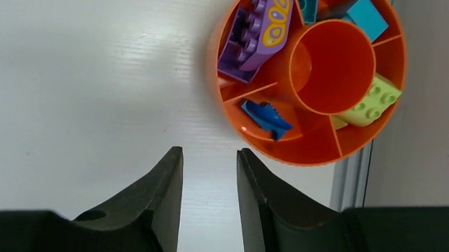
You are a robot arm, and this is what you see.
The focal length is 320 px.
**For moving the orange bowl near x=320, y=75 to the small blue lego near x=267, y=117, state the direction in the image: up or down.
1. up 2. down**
2

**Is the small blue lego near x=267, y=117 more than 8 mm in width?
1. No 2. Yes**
2

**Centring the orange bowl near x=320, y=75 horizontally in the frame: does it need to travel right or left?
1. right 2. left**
2

